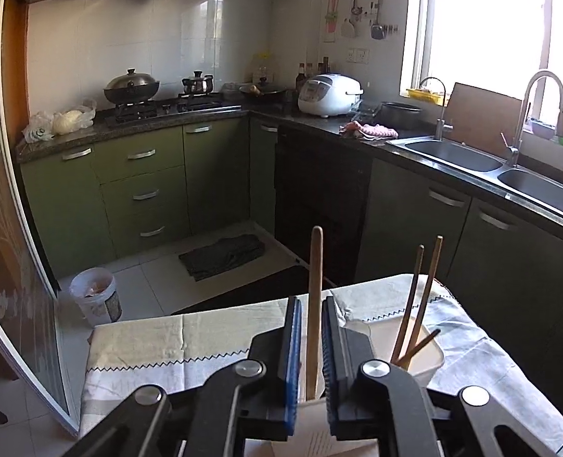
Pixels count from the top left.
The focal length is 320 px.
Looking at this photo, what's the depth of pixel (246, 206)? Close to 200.4 cm.
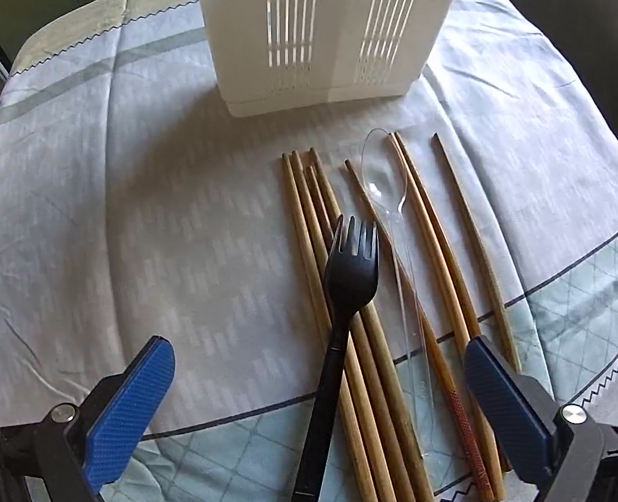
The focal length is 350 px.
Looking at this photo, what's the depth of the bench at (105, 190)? Close to 19.8 cm.
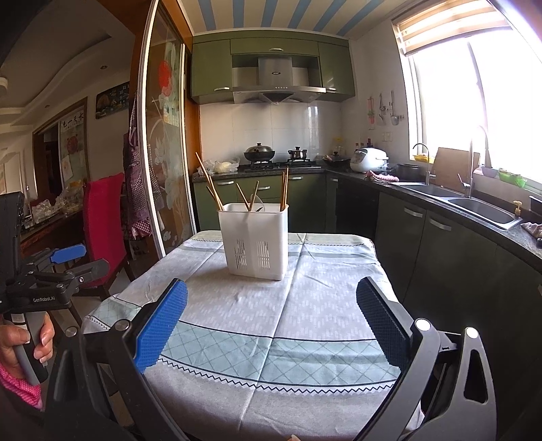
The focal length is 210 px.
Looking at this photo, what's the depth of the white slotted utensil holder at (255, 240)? Close to 42.5 cm.
